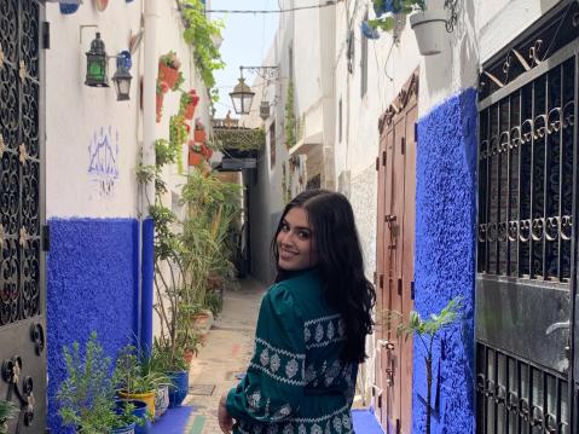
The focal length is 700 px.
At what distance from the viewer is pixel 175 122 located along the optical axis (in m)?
9.66

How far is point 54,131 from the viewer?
171 inches

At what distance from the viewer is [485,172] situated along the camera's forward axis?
10.9 ft

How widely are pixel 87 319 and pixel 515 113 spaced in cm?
343

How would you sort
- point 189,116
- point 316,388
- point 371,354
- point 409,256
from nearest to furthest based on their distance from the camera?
point 316,388, point 409,256, point 371,354, point 189,116

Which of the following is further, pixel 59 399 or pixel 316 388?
pixel 59 399

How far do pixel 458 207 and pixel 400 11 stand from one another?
1081mm

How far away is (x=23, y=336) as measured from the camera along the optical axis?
11.8 ft

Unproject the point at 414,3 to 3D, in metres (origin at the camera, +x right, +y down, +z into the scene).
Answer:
(0.65, -1.12, 3.71)

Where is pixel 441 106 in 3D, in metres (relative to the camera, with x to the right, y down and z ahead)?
(0.88, -0.63, 4.07)

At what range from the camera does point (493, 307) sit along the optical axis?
10.3ft

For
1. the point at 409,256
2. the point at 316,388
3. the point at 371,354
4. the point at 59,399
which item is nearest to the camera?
the point at 316,388

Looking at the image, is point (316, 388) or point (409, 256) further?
point (409, 256)

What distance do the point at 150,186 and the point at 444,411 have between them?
423 centimetres

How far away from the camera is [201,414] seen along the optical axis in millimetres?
7074

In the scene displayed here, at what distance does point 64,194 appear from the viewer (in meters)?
4.50

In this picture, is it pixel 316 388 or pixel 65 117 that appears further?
pixel 65 117

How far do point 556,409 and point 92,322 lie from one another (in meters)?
3.66

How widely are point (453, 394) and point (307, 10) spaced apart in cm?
1062

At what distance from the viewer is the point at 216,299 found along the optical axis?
40.9 ft

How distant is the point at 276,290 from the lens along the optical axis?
87.0 inches

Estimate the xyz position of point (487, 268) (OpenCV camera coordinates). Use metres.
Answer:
(0.92, 0.24, 3.29)

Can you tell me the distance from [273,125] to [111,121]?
14.3m
